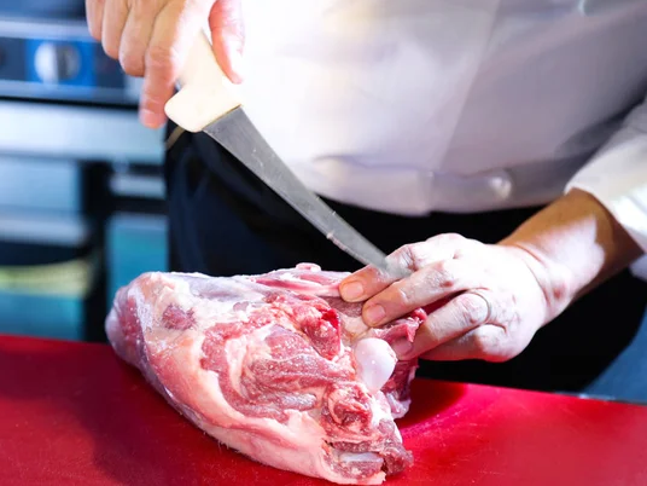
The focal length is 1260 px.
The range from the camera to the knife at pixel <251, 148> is 85.3 centimeters.
